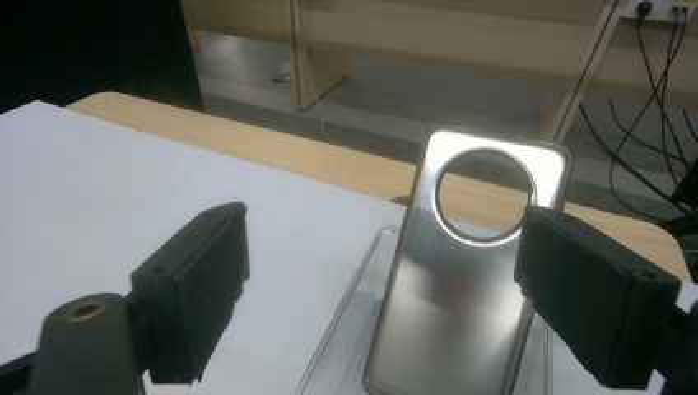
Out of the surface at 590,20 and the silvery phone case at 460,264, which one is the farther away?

the surface at 590,20

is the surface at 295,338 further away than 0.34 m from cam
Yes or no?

no

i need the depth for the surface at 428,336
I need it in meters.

0.206 m

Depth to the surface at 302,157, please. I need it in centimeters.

44.4 cm

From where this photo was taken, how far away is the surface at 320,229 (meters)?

0.322 m

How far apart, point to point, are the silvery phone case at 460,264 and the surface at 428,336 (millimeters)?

46 mm

